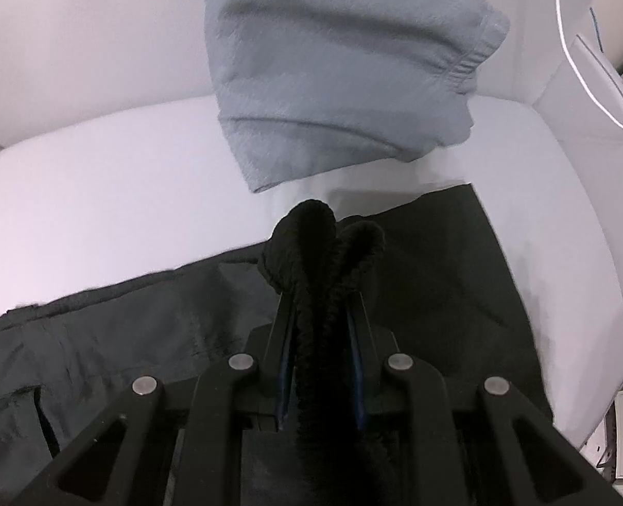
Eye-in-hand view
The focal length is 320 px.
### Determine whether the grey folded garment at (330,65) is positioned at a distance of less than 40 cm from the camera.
yes

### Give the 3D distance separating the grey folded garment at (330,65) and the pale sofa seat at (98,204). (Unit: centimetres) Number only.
24.8

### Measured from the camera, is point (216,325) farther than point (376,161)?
no

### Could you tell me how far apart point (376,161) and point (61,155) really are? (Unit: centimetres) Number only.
34.0

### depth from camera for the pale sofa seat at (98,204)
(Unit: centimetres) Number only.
23.9

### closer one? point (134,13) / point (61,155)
point (134,13)

